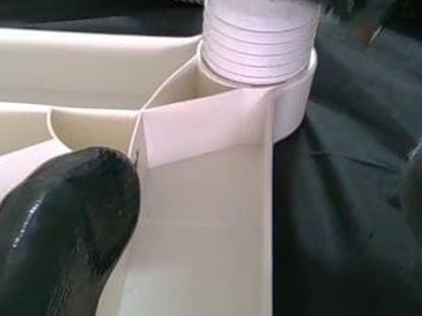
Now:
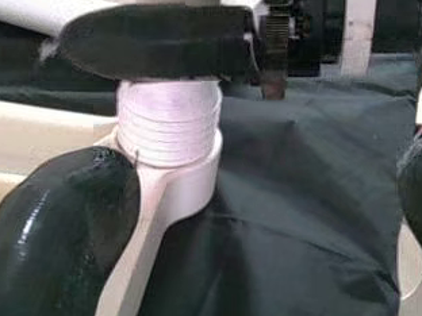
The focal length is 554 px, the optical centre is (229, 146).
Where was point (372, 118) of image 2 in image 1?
hidden
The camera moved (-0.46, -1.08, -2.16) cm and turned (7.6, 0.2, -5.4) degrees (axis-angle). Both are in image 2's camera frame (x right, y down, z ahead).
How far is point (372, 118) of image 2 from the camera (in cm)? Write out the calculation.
In image 1: hidden, so can't triangulate
Estimated depth ≈ 43.1 cm
